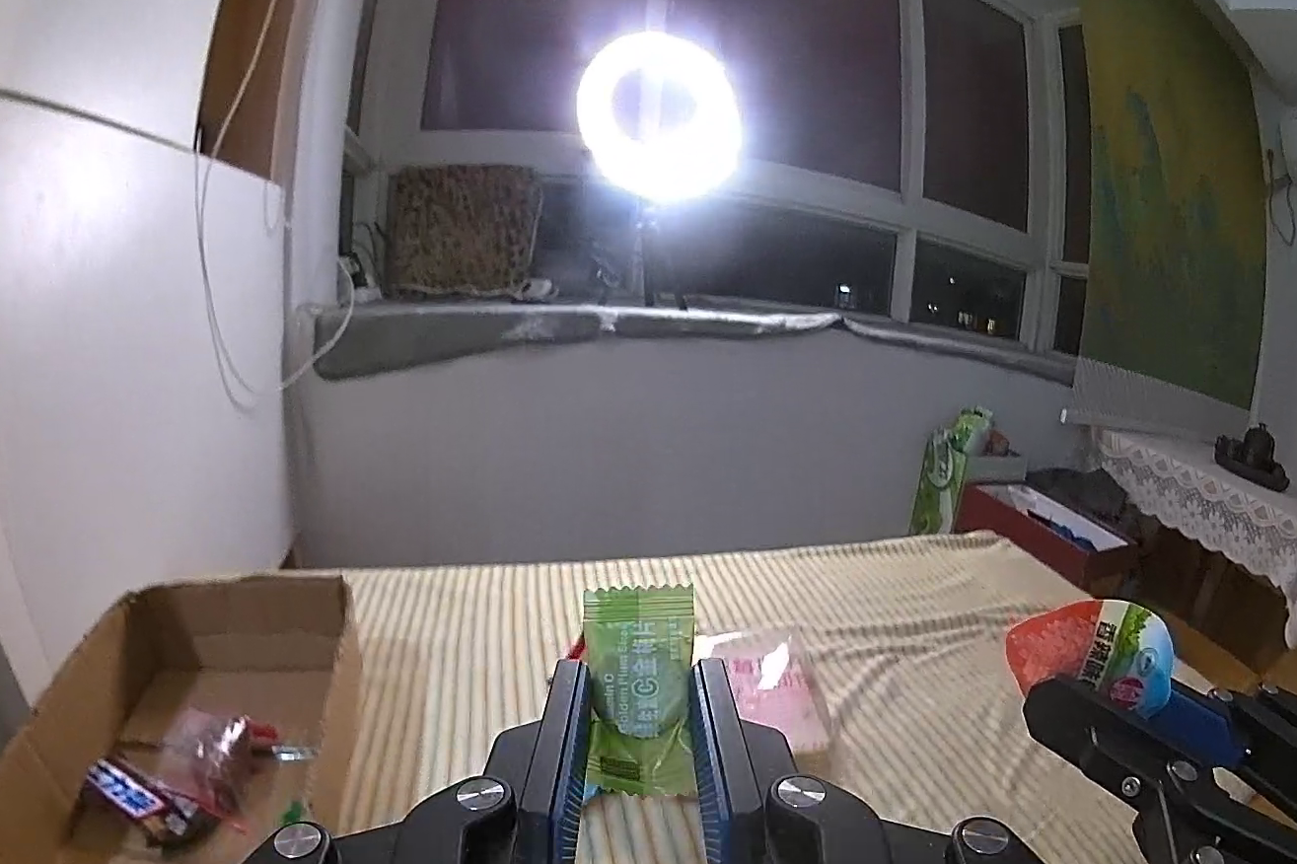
How wide does the hand have to open to take the small green candy packet at pixel column 637, row 628? -> 18 mm
I'm wondering how far the small green candy packet at pixel column 637, row 628 is from the box at pixel column 998, row 508. -> 983 mm
How far from the camera would you say the small green candy packet at pixel column 637, row 628 is? -> 119 mm
